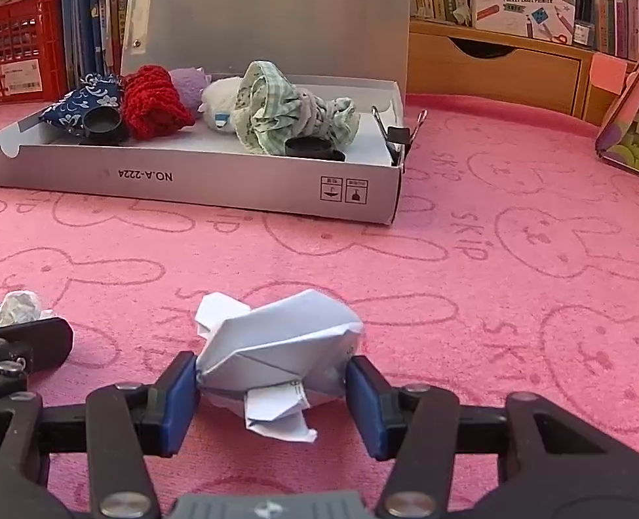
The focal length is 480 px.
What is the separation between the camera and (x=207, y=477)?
0.456 ft

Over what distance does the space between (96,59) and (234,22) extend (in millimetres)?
184

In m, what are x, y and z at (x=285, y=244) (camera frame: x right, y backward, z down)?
(-0.018, -0.254, -0.008)

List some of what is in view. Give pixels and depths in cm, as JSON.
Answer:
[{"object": "folded white paper", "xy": [282, 348], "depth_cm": 13.1}]

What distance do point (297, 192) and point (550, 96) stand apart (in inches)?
14.62

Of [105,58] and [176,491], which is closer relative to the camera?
[176,491]

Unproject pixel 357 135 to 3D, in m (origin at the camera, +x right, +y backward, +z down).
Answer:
(0.032, -0.389, -0.100)

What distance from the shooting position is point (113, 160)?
0.27 metres

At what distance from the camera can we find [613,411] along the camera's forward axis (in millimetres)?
165

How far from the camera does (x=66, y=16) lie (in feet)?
1.56

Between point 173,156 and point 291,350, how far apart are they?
17.6cm

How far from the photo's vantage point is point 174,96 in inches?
14.43

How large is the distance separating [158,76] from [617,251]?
0.38m

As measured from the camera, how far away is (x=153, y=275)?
8.82 inches

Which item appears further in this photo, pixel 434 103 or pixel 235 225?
pixel 434 103

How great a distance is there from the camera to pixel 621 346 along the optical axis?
196 mm

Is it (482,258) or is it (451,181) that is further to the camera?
(451,181)

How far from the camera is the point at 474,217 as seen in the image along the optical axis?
0.29 meters
